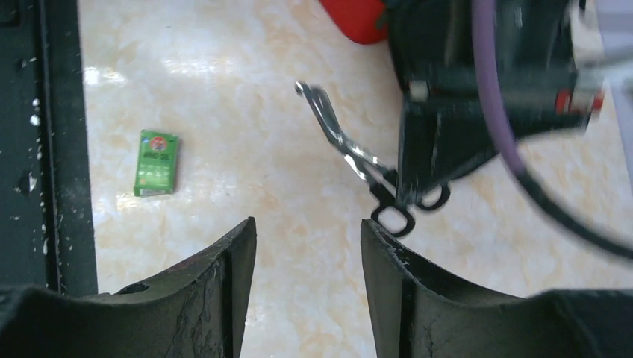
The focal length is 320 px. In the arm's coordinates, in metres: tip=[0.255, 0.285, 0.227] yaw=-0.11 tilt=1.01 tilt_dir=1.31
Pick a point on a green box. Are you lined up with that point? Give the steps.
Green box: pixel (154, 183)
Spot straight below the gripper: (266, 223)
Error right in the picture ≈ -0.113 m
Error up in the picture ≈ 0.039 m
Picture right, in the arm's axes = (cos(yaw), sin(yaw)) = (cos(-0.11), sin(-0.11)) = (0.994, -0.110)
Picture up, in the arm's axes = (-sin(yaw), cos(yaw)) = (0.110, 0.994)
Move = error right × picture right + error up × picture up = -0.113 × (0.994, -0.110) + 0.039 × (0.110, 0.994) = (-0.108, 0.051) m
Target = tip + move = (0.255, 0.285) + (-0.108, 0.051) = (0.147, 0.336) m
Length of the move = √((-0.108)² + 0.051²) = 0.119 m
Lined up (within 0.02 m)? 0.119 ≥ 0.02, so no
